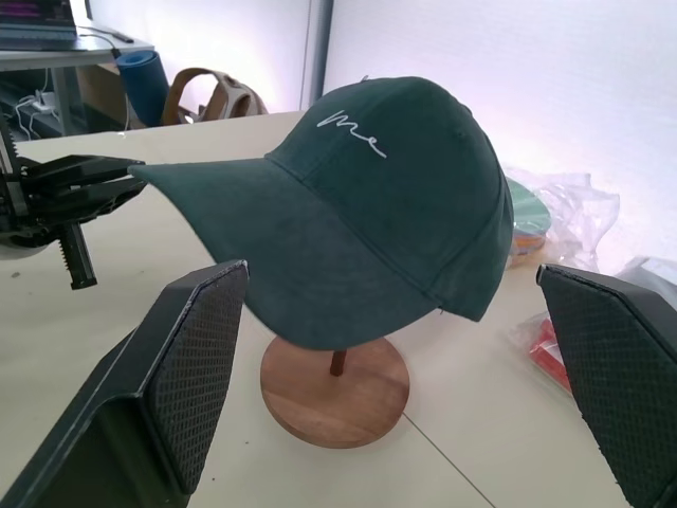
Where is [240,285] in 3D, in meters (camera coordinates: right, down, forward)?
(-0.021, 0.007, 0.096)

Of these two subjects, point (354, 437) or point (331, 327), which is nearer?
point (331, 327)

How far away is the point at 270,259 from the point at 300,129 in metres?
0.103

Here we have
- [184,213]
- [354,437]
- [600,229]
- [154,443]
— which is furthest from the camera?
[600,229]

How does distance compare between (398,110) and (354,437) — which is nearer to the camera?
(398,110)

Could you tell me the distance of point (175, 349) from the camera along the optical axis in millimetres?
65

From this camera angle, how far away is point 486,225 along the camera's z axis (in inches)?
10.07

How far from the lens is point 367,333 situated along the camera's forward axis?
21.9 cm

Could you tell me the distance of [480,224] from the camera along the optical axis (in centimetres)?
25.5

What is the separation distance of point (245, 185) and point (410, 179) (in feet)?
0.315

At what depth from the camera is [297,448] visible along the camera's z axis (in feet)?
1.129

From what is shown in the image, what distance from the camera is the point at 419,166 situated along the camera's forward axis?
0.251m

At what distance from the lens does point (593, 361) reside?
0.081 m

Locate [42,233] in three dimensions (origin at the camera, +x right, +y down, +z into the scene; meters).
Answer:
(-0.180, -0.013, 0.259)

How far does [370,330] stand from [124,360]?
168 millimetres

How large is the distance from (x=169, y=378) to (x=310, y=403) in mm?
328

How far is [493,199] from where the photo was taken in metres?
0.259

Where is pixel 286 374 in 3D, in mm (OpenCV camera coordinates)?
(-44, 112, 392)

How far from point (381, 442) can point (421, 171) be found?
23.8cm

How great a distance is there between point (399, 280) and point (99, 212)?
0.594ft

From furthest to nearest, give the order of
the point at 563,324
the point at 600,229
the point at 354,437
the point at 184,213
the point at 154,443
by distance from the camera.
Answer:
1. the point at 600,229
2. the point at 354,437
3. the point at 184,213
4. the point at 563,324
5. the point at 154,443

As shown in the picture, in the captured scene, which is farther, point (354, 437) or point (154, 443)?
point (354, 437)

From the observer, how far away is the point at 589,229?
0.596 m
